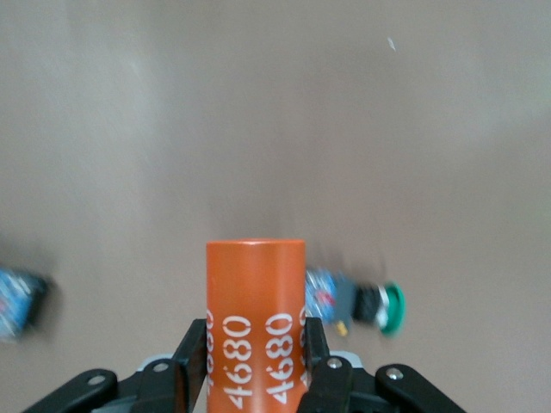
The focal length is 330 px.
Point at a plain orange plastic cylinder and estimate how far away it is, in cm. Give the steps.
Pixel: (255, 275)
Endpoints: (206, 326), (303, 325)
Size in pixels = sqrt((303 - 206)**2 + (326 - 325)**2) = 97 px
Actual size ~ 3.9 cm
Distance from the camera = focal length * actual size / size in pixels = 330 * 3.9 / 97 = 13.3 cm
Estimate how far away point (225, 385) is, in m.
0.126
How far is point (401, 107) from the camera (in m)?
0.298
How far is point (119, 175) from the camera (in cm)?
23.9
